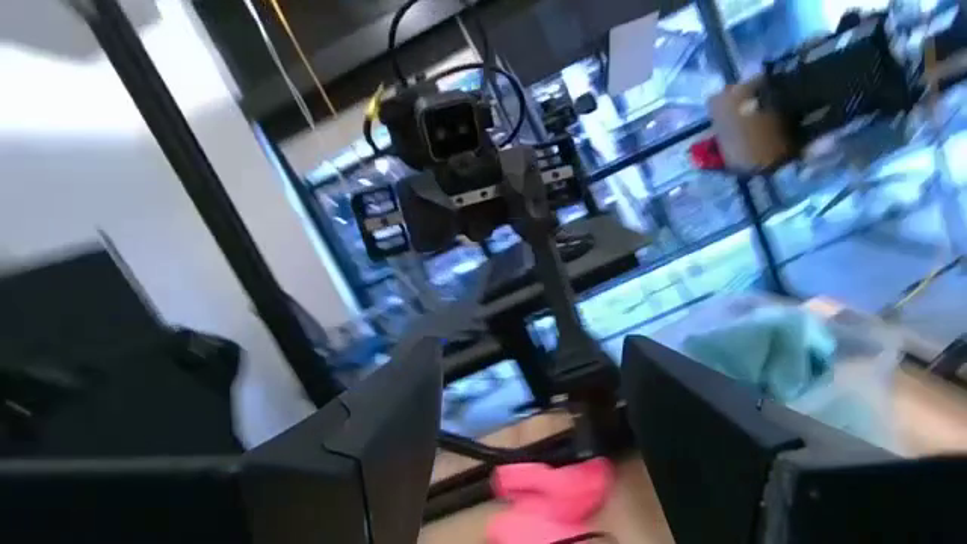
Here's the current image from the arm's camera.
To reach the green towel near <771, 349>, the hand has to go right.
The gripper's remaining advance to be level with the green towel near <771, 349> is 314 millimeters.
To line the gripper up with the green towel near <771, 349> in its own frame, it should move 255 millimeters right and 177 millimeters down.
